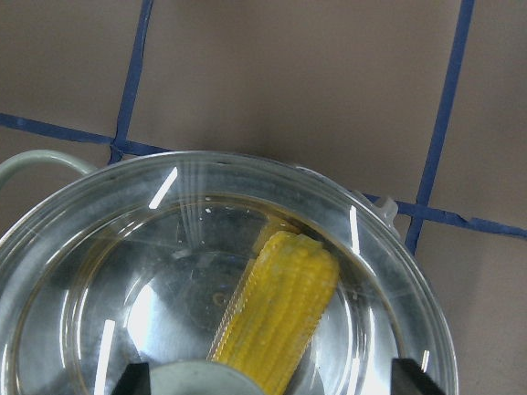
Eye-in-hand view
<question>Which way is the lid from the hand, and how far along each of the hand's axes (m)?</question>
<answer>Left by 0.094 m, up by 0.008 m and forward by 0.129 m.</answer>
<question>Work out how far the gripper fingertips are from the corn seen at [274, 312]. Use m.</question>
<answer>Approx. 0.094 m.</answer>
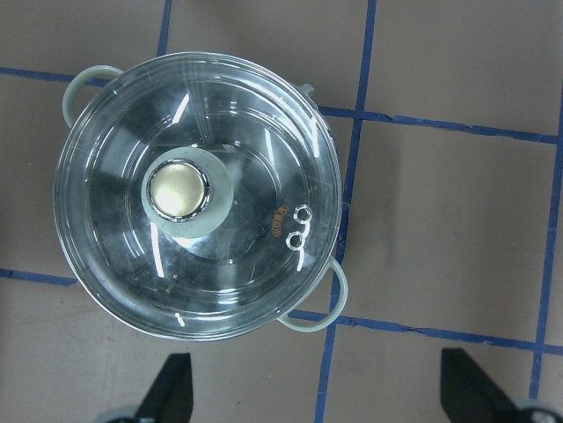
<question>Which way is the lid from the hand, and how far along each of the hand's axes (m)?</question>
<answer>Left by 0.072 m, up by 0.067 m and forward by 0.129 m.</answer>
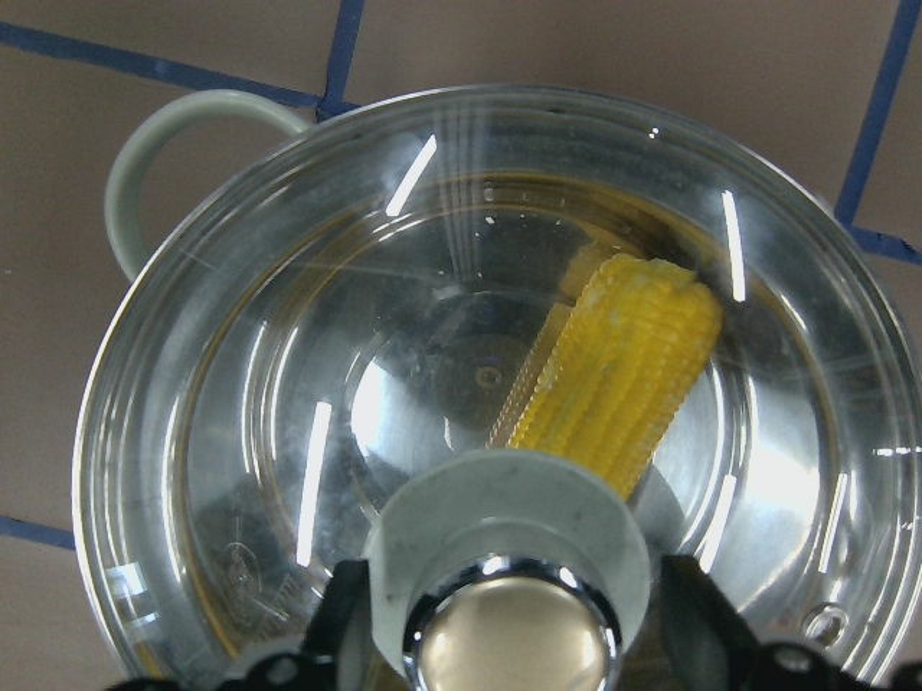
<question>Which way is the lid from the hand, and how far along each of the hand's axes (m)?</question>
<answer>Left by 0.065 m, up by 0.053 m and forward by 0.097 m.</answer>
